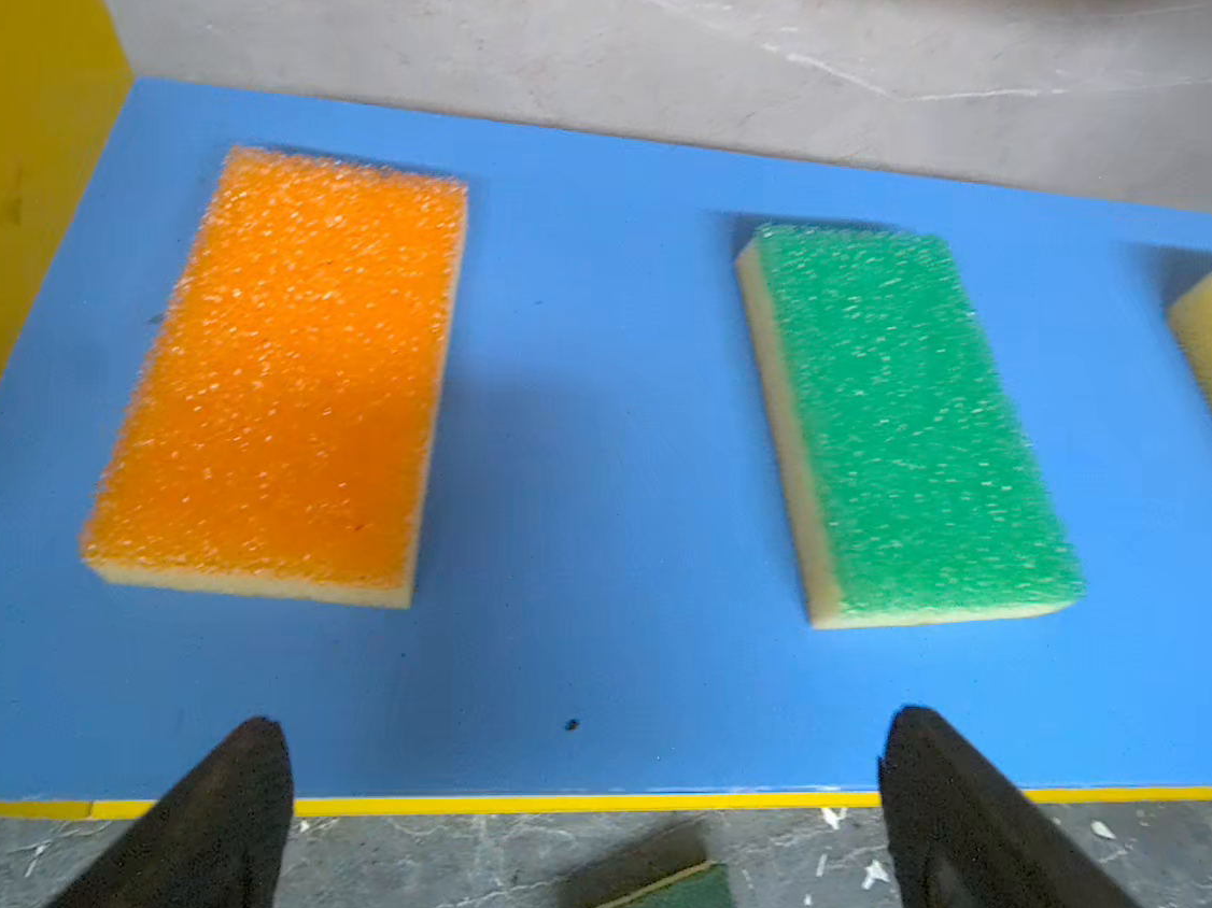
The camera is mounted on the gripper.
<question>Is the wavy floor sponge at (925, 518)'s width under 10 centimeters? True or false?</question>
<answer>true</answer>
